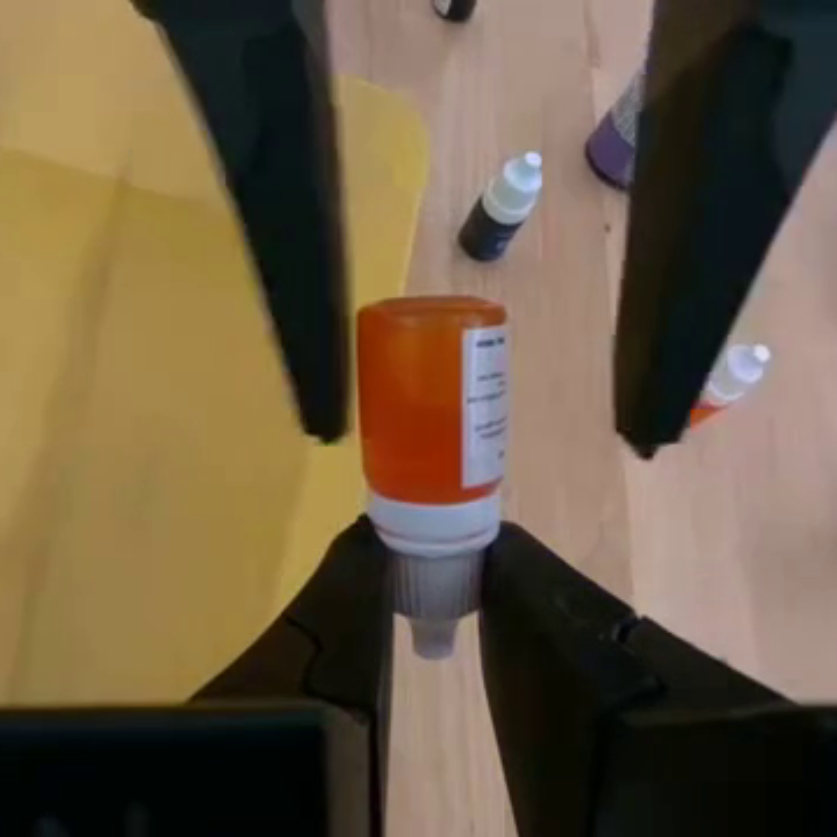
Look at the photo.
width (the small orange bottle near (431, 338)):
1.7 cm.
longest extent of the small orange bottle near (431, 338):
5.0 cm.
